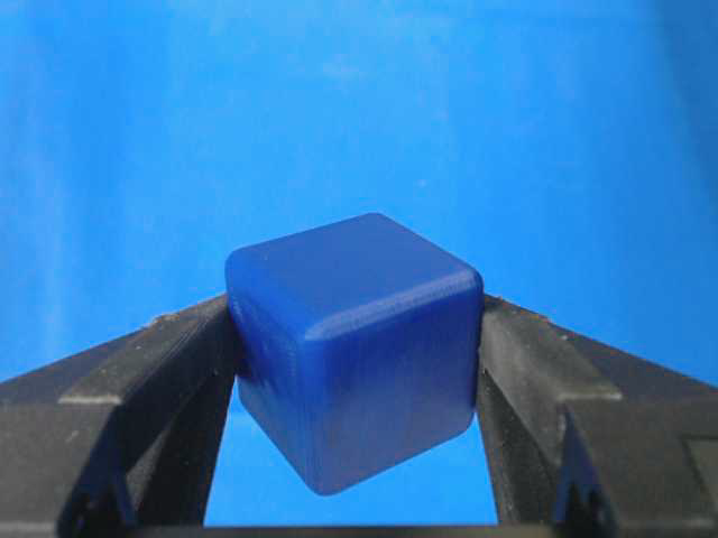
### Please tell me the depth of point (x=396, y=243) as seen from the camera. No need to be exact.
Estimated at 0.14 m.

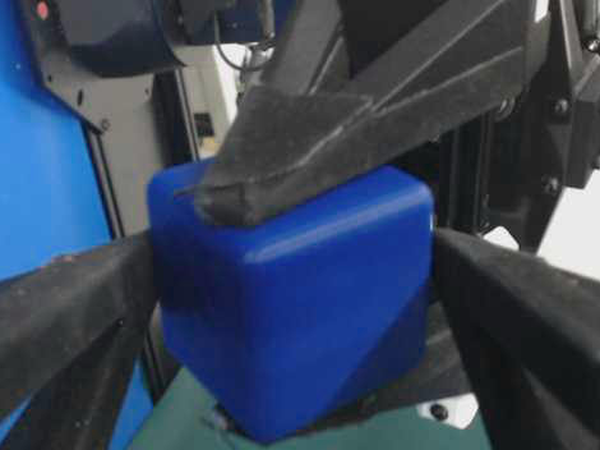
### Please tell me the depth of point (x=144, y=56) as seen from the camera. No need to be exact.
Estimated at 0.59 m.

